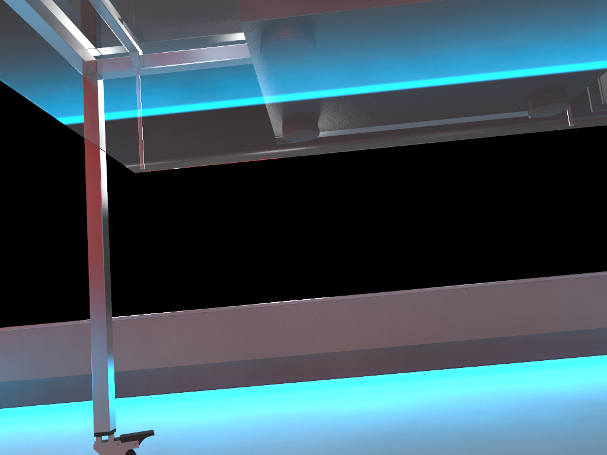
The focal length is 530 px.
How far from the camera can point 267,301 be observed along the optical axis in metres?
2.30

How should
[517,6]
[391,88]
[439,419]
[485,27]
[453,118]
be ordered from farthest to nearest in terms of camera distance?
[439,419], [453,118], [391,88], [485,27], [517,6]

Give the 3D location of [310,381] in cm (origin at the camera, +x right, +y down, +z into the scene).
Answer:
(2, 48, 164)

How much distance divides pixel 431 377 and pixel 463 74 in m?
1.12

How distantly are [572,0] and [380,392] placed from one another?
1077 millimetres

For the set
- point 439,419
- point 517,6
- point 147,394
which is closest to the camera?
point 517,6

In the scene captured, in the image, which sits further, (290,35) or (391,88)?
(391,88)

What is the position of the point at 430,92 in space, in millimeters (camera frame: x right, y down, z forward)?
(153, -163, 634)

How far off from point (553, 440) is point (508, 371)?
728 mm

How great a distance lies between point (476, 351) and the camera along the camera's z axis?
1.65m

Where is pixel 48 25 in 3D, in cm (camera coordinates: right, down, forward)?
(-20, -16, 42)

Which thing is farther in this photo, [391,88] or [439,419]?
[439,419]

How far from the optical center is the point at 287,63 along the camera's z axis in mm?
526

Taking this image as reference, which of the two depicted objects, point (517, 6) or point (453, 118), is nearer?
point (517, 6)

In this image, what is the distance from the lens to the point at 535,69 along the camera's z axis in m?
0.60

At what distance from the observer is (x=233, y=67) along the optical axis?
522 millimetres

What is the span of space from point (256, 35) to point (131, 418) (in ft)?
3.67

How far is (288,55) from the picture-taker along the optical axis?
1.67 feet

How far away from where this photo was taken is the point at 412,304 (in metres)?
1.48

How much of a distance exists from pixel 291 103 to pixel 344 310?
0.95m

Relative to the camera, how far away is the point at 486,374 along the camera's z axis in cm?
147

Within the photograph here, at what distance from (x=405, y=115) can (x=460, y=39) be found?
0.20 metres

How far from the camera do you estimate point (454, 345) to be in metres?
1.66
